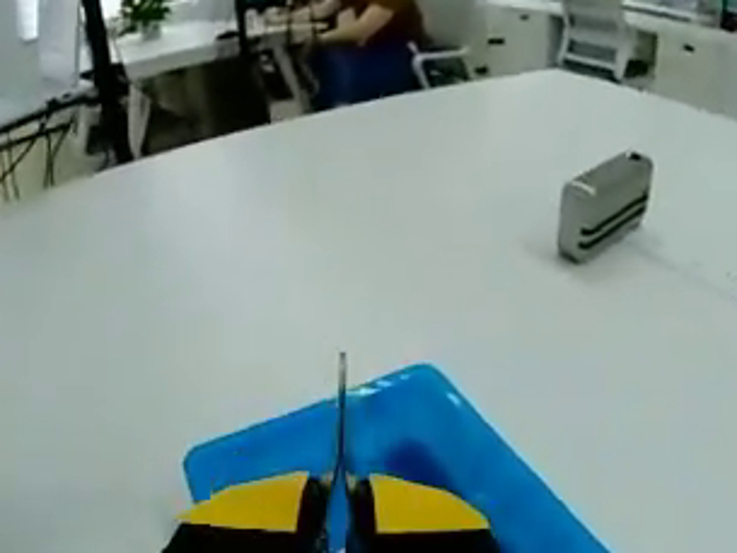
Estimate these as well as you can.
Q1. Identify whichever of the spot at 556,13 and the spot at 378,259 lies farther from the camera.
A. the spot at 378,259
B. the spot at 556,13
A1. B

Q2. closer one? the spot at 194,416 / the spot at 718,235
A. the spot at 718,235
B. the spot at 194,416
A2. B

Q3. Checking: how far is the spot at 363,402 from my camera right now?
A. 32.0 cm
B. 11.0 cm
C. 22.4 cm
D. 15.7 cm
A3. C

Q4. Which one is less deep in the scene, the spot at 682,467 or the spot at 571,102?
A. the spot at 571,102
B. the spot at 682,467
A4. B

